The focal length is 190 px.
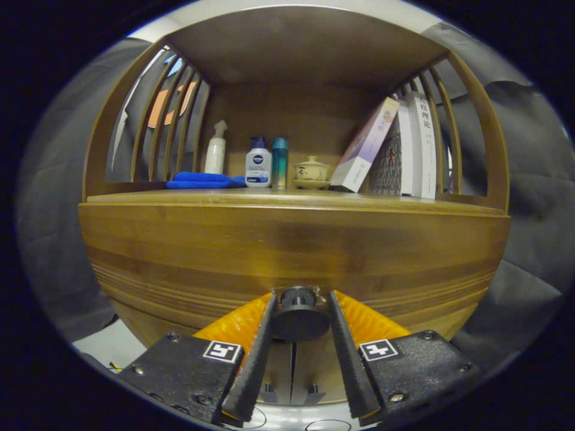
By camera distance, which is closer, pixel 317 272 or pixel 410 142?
pixel 317 272

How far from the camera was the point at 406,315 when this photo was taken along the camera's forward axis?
139mm

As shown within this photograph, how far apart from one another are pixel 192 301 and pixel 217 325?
2.78 inches

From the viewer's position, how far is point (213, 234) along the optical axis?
130 millimetres

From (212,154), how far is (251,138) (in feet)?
0.340

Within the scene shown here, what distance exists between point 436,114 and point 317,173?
306 mm

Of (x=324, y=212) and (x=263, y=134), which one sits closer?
(x=324, y=212)

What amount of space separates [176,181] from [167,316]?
28.6 cm

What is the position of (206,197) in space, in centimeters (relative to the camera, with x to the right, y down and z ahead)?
(-5.8, -1.5, 13.1)

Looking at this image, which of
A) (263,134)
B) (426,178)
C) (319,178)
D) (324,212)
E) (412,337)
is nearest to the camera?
(412,337)

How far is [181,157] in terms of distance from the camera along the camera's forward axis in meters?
0.378

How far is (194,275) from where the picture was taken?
0.442ft

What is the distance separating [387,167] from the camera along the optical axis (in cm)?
35.9

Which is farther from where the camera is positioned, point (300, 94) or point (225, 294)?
point (300, 94)

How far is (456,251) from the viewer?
0.128 meters

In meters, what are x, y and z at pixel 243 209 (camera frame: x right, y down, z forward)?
(-0.029, -0.004, 0.126)

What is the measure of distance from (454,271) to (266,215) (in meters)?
0.195

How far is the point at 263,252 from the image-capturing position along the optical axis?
13.2 centimetres

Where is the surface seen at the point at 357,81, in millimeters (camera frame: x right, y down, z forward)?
(185, -434, 381)

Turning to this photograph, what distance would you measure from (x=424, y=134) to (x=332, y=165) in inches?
9.76

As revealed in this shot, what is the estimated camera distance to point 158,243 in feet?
0.431

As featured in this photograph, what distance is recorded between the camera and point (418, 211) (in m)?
0.123

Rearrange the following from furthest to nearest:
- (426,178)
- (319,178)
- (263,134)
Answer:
1. (263,134)
2. (319,178)
3. (426,178)
